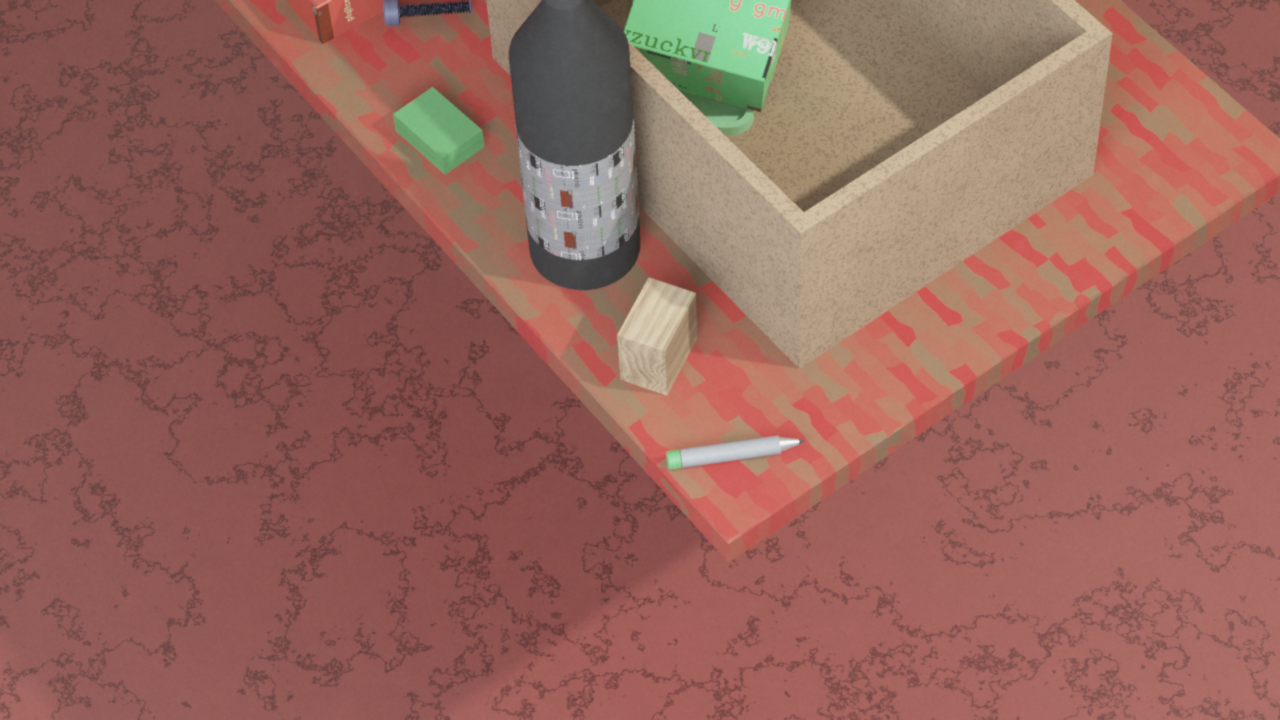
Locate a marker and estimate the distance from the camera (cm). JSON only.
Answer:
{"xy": [729, 451], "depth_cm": 230.3}

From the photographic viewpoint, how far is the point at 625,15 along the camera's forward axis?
101.02 inches

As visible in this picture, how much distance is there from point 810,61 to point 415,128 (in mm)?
328

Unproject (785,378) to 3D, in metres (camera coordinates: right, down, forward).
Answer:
(0.111, 0.014, 2.354)

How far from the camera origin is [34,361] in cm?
317.1

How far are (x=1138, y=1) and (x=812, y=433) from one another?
1.236 metres

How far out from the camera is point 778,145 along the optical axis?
2481 millimetres

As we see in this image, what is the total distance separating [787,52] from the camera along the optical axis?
2537 millimetres

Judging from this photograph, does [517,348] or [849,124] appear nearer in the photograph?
[849,124]

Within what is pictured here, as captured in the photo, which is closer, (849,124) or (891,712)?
(849,124)

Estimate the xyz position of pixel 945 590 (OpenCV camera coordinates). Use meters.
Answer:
(0.294, 0.222, 2.978)

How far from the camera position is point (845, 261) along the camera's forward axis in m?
2.291

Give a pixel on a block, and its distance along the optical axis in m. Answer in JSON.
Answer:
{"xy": [438, 130], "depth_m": 2.479}

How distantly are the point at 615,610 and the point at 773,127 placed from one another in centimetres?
66.1

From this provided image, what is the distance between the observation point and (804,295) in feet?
7.499

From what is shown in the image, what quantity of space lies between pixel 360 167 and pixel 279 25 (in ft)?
2.392

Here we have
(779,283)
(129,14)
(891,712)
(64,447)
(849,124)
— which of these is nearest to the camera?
(779,283)

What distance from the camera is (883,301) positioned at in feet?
7.786

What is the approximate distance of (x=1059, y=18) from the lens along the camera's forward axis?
2.343 meters
